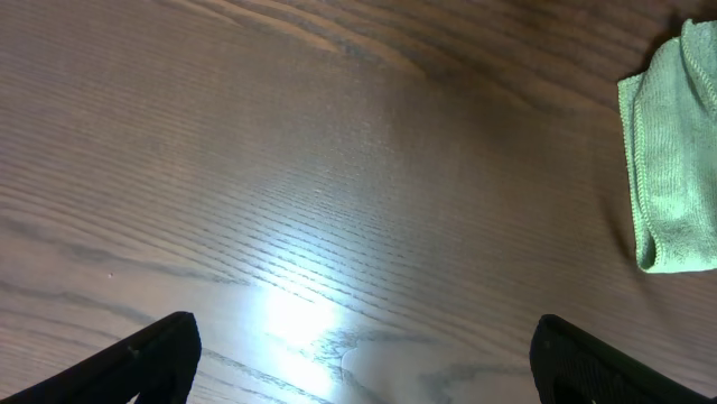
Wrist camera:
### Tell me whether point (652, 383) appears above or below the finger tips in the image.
below

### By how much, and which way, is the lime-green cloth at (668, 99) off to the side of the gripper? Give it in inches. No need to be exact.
right: 8 in

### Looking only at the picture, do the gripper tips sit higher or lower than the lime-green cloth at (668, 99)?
lower

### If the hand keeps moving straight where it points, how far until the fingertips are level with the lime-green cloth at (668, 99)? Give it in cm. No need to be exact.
17 cm

